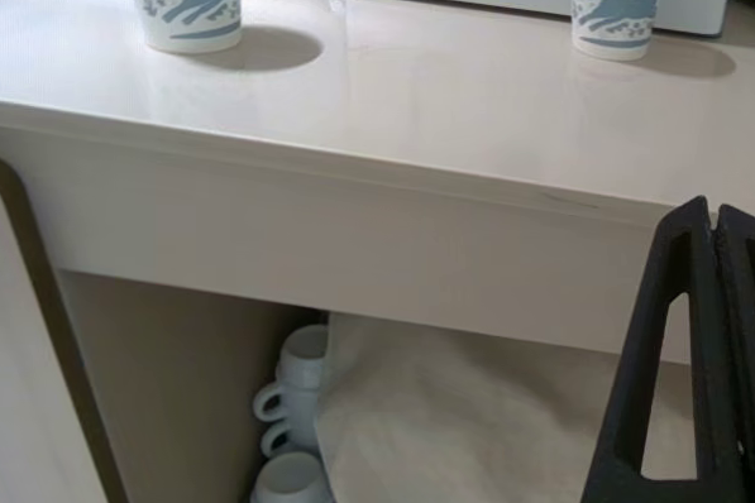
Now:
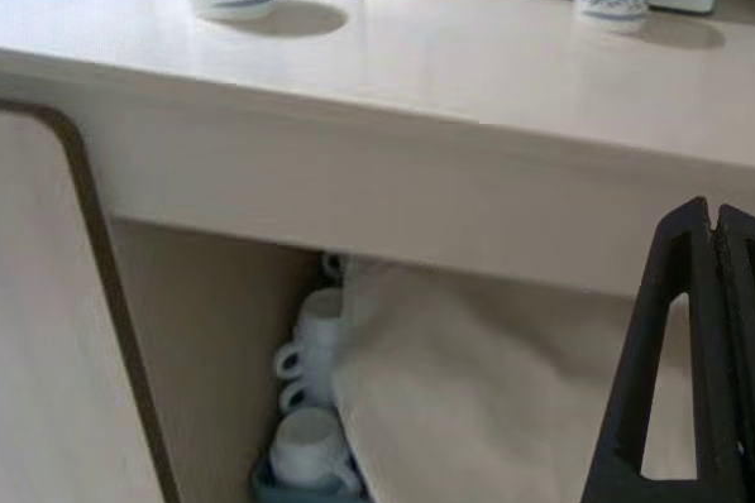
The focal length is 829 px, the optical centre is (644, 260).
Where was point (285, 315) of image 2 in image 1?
[265, 356]
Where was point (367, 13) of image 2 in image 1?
[348, 39]
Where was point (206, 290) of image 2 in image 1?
[176, 335]
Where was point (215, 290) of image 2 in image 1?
[186, 334]
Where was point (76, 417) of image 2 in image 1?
[32, 478]
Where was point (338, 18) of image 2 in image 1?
[313, 47]
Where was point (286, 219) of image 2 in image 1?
[251, 272]
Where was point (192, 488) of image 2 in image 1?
out of view
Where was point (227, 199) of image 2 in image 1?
[186, 250]
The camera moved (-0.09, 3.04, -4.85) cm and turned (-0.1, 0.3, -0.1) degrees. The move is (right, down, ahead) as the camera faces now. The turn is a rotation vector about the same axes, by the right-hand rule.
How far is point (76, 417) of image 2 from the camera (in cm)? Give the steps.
Same point in image 1: (32, 478)
Lens distortion: too large to triangulate
Estimated depth ~ 59.1 cm
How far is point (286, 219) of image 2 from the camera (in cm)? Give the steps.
Same point in image 1: (251, 272)
Lens distortion: small
Corrected for the turn = (251, 272) rotated by (0.1, -0.3, 0.1) degrees = (246, 270)
Disparity in y = 270 - 219 = 51 px
Pixels from centre = 270 - 260 = 10 px
Depth = (focal length * move down - pixels from centre * move ahead) / disparity = (829 * 3.04 - 10 * (-4.85)) / 51 = (2520.16 - (-48.5)) / 51 = 2568.66 / 51 = 50.4 cm
